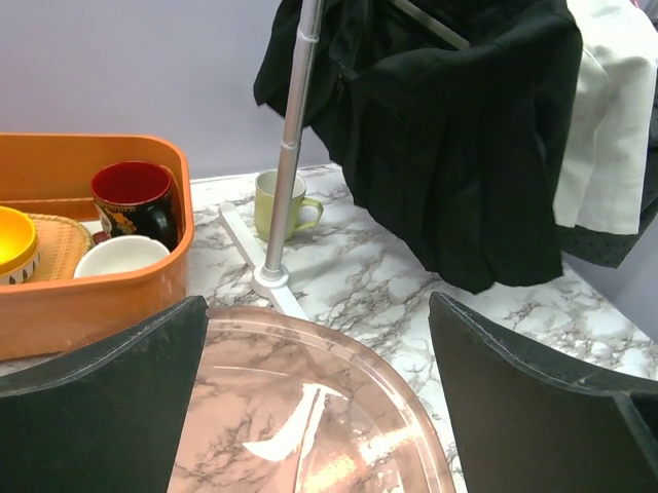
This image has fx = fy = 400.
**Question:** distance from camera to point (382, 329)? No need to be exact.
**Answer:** 63 centimetres

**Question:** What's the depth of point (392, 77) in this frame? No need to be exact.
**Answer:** 38 centimetres

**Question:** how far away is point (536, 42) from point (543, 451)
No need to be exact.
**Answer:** 36 centimetres

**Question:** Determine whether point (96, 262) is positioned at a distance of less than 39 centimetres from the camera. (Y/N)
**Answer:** N

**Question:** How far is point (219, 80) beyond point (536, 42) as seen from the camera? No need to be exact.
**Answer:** 37 centimetres

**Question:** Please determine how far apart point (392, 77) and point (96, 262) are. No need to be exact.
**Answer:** 41 centimetres

